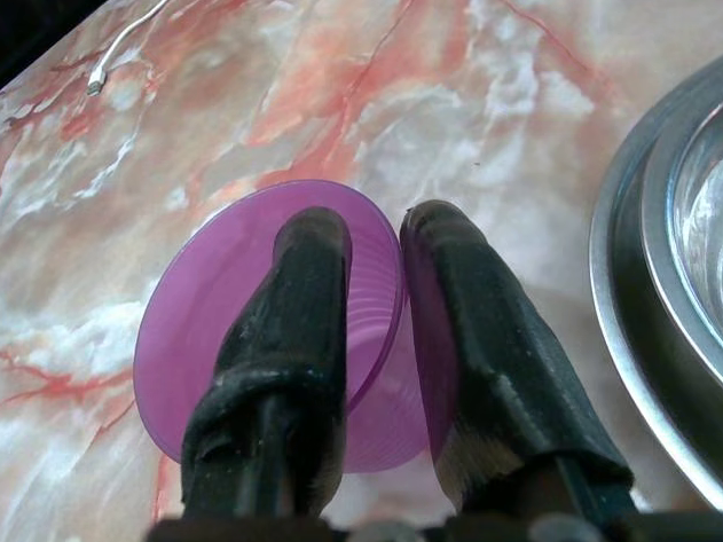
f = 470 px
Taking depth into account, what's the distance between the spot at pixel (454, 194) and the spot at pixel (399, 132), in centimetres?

5.9cm

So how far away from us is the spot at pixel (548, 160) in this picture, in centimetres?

20.3cm

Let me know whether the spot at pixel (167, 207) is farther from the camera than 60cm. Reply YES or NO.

NO

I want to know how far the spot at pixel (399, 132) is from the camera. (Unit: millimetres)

251mm

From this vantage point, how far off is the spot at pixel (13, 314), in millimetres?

312mm

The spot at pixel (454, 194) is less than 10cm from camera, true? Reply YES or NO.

NO

